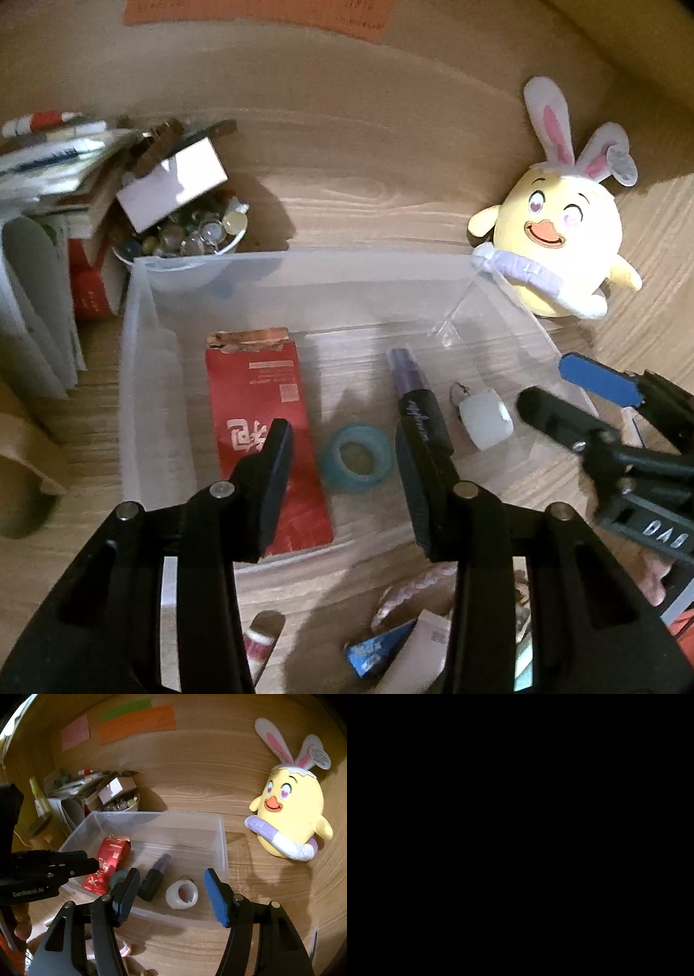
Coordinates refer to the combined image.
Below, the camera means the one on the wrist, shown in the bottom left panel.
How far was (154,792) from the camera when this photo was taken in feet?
1.101

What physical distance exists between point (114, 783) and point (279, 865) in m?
0.389

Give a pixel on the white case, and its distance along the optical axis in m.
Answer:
[181, 894], 0.166 m

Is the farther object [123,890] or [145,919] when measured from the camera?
[145,919]

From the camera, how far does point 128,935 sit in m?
0.146

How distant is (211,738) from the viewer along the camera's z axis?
21.3 cm

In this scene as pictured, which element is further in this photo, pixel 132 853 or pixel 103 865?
pixel 132 853

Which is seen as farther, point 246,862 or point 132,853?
point 132,853

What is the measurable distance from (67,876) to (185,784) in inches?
11.75

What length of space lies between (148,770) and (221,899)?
1.036 ft

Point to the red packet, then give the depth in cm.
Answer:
(108, 865), 22.0 cm

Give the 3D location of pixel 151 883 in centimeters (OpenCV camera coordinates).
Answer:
(-2.7, 6.5, 18.0)

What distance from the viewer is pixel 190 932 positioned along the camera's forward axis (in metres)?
0.146

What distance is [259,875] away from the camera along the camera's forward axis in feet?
0.635

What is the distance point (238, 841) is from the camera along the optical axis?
0.257 meters

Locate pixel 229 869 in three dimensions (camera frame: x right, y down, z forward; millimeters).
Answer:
(102, 55, 213)

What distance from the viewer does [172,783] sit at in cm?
31.0

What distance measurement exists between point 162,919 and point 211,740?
313mm

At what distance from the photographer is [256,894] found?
17.0 centimetres
